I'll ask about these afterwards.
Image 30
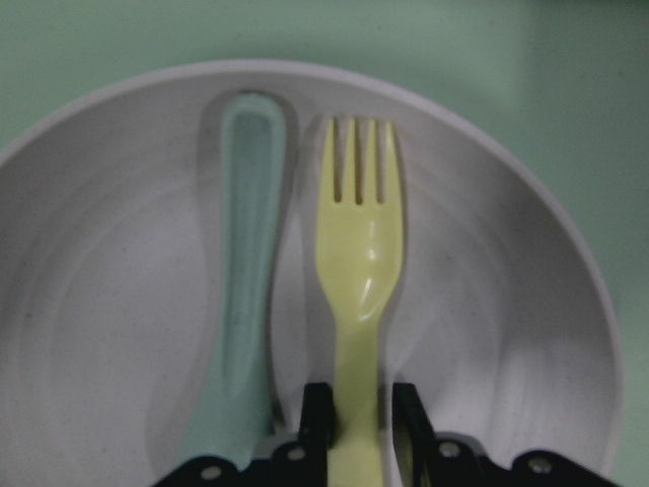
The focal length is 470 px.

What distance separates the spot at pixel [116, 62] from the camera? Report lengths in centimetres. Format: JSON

{"result_cm": 13.2}

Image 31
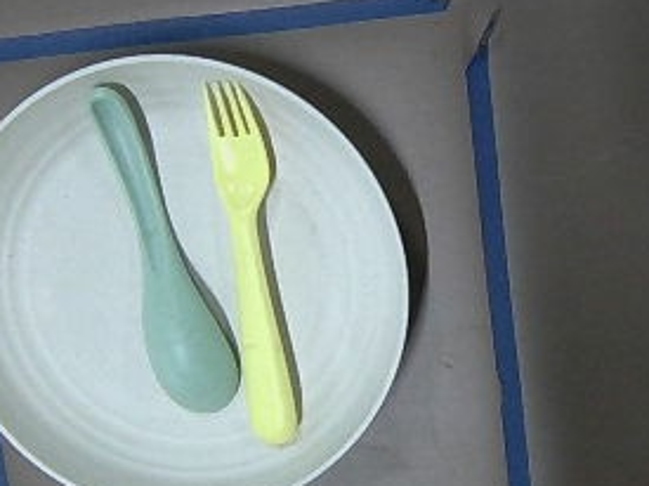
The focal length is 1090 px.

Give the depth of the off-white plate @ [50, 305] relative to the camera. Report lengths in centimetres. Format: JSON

{"result_cm": 50.9}

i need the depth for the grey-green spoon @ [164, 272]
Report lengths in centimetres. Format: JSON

{"result_cm": 49.3}

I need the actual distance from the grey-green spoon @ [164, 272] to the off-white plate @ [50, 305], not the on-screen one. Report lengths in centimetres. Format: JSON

{"result_cm": 5.6}

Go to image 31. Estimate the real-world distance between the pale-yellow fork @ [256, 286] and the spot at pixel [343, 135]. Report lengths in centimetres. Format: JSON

{"result_cm": 7.8}

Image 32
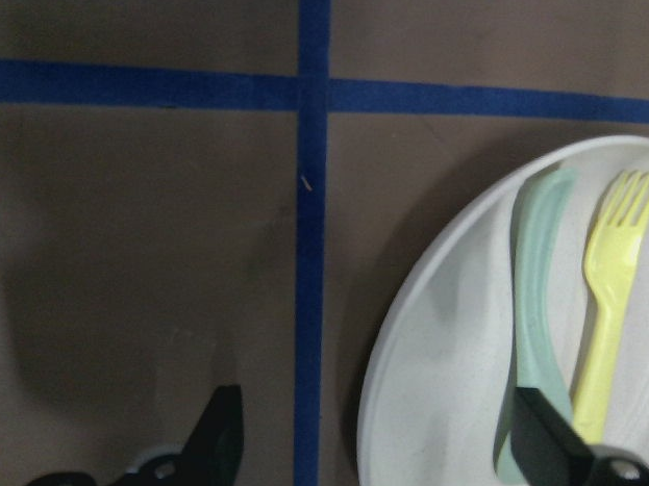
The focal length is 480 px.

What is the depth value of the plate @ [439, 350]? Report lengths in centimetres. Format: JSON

{"result_cm": 19.5}

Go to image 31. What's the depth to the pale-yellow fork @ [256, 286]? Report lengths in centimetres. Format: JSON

{"result_cm": 48.3}

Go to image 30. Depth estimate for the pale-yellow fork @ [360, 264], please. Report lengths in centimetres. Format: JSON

{"result_cm": 13.7}

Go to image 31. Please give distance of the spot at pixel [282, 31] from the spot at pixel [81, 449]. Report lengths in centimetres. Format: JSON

{"result_cm": 20.9}

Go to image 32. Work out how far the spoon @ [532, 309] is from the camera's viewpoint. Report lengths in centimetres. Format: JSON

{"result_cm": 20.4}

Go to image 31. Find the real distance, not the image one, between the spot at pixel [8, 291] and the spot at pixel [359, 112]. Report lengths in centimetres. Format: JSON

{"result_cm": 17.4}

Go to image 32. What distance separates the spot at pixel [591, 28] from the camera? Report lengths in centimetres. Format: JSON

{"result_cm": 19.4}

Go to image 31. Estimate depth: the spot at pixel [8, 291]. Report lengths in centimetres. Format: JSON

{"result_cm": 50.5}

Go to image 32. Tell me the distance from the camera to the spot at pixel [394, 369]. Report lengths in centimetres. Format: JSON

{"result_cm": 18.6}

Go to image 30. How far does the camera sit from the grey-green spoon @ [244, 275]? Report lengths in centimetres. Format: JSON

{"result_cm": 14.0}

